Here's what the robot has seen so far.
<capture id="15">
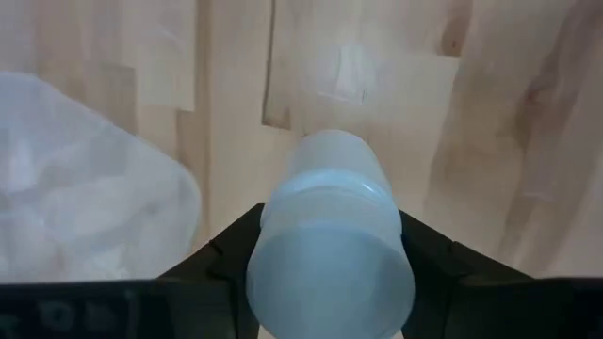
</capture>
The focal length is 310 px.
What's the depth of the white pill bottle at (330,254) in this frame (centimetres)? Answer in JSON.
{"result_cm": 6.5}
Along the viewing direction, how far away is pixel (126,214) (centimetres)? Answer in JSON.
{"result_cm": 22.2}
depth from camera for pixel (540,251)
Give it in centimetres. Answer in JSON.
{"result_cm": 13.4}
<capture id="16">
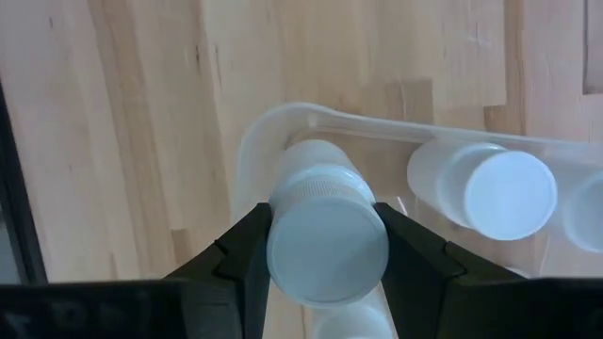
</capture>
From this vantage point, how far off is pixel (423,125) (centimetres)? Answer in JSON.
{"result_cm": 18.7}
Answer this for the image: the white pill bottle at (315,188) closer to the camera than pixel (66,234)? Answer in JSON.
{"result": true}
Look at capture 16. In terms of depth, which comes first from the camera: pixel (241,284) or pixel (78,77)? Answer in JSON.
{"result": "pixel (241,284)"}
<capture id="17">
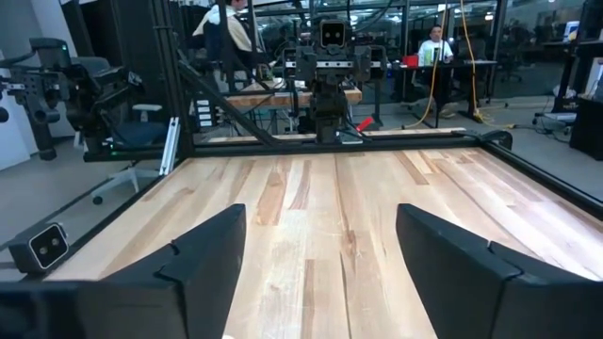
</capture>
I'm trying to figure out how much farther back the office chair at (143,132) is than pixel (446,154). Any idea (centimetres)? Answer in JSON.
{"result_cm": 14.0}
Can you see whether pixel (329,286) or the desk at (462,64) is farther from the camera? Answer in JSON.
{"result": "desk at (462,64)"}
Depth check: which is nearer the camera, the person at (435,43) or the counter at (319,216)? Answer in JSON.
{"result": "counter"}
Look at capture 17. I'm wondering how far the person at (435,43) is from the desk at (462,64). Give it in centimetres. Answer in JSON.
{"result_cm": 44.0}
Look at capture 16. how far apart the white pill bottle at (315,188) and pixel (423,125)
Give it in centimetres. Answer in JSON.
{"result_cm": 12.6}
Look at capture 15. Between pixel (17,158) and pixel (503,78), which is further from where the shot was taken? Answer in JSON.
{"result": "pixel (17,158)"}
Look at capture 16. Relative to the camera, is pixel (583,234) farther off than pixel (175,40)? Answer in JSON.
{"result": false}
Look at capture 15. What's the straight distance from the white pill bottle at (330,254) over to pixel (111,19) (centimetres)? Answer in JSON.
{"result_cm": 19.2}
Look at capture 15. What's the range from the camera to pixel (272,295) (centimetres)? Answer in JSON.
{"result_cm": 6.7}
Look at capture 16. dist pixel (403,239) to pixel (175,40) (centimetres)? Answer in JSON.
{"result_cm": 17.8}
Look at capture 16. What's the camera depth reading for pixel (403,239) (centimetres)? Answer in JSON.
{"result_cm": 7.9}
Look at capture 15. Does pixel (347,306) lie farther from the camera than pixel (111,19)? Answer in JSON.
{"result": false}
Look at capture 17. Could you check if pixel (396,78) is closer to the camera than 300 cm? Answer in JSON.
{"result": false}
